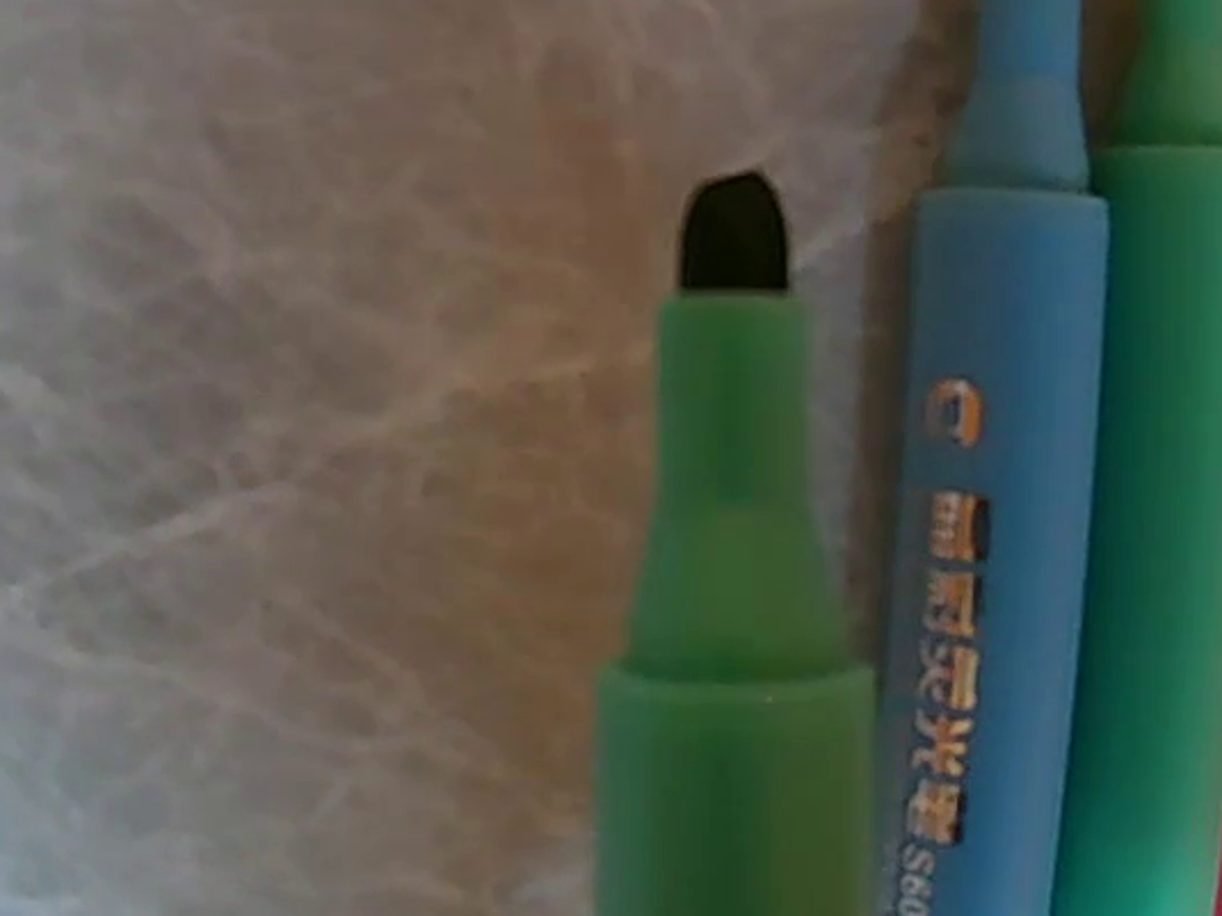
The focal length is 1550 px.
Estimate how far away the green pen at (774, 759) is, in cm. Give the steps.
True span ~ 1.3 cm
Opposite edges: (599, 759), (869, 759)
Span in the image = 869 - 599 = 270 px
Distance from the camera = focal length * true span / span in the image = 1550 * 1.3 / 270 = 7.5 cm
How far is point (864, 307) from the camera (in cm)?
11.9
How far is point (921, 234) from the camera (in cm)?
11.3
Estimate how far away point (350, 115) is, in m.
0.11
